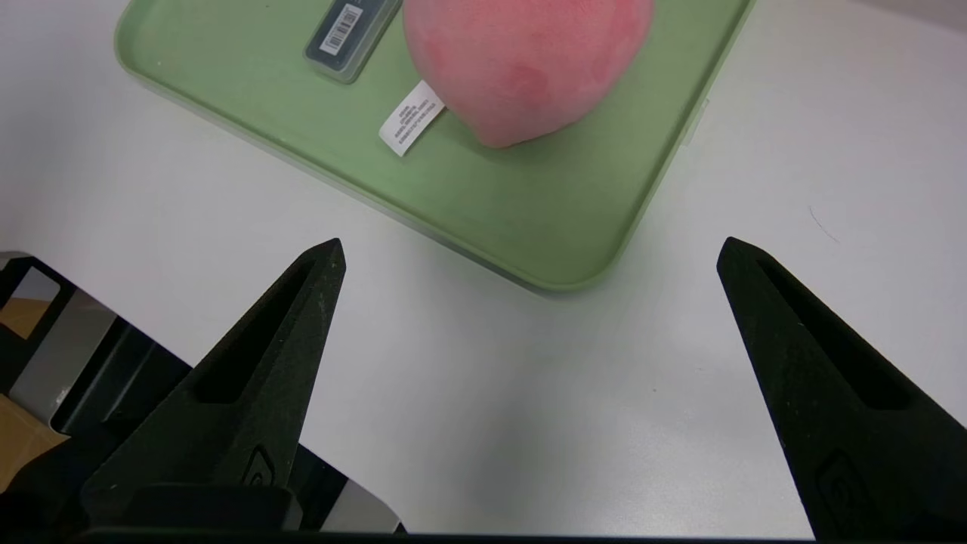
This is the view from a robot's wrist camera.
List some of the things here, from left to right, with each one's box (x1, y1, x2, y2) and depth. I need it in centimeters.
- green tray: [116, 0, 752, 291]; 27.7 cm
- gray plastic case: [304, 0, 402, 84]; 30.3 cm
- pink plush toy: [403, 0, 653, 147]; 22.7 cm

